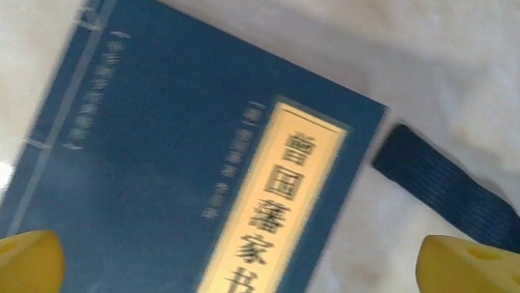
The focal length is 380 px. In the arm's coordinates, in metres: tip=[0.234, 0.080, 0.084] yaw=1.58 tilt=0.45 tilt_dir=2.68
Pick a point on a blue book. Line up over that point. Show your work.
Blue book: at (185, 198)
Going straight down, the gripper lands at: (205, 189)
Gap right in the image ≈ -0.008 m
Gap up in the image ≈ -0.004 m
Image right, in the arm's axes = (cos(yaw), sin(yaw)) = (cos(1.58), sin(1.58)) = (-0.009, 1.000)
Image up, in the arm's axes = (-sin(yaw), cos(yaw)) = (-1.000, -0.009)
Move = gap right · image right + gap up · image up = -0.008 · (-0.009, 1.000) + (-0.004) · (-1.000, -0.009) = (0.004, -0.008) m
New position = tip + move = (0.234, 0.080) + (0.004, -0.008) = (0.238, 0.072) m
Distance to move = √(0.004² + (-0.008)²) = 0.009 m
Lined up before the move (within 0.02 m)? 0.009 < 0.02, so yes
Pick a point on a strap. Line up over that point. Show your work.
Strap: at (455, 193)
Going straight down, the gripper lands at: (205, 189)
Gap right in the image ≈ 0.126 m
Gap up in the image ≈ -0.010 m
Image right, in the arm's axes = (cos(yaw), sin(yaw)) = (cos(1.58), sin(1.58)) = (-0.009, 1.000)
Image up, in the arm's axes = (-sin(yaw), cos(yaw)) = (-1.000, -0.009)
Move = gap right · image right + gap up · image up = 0.126 · (-0.009, 1.000) + (-0.010) · (-1.000, -0.009) = (0.009, 0.126) m
New position = tip + move = (0.234, 0.080) + (0.009, 0.126) = (0.243, 0.206) m
Distance to move = √(0.009² + 0.126²) = 0.126 m
Lined up before the move (within 0.02 m)? 0.126 ≥ 0.02, so no
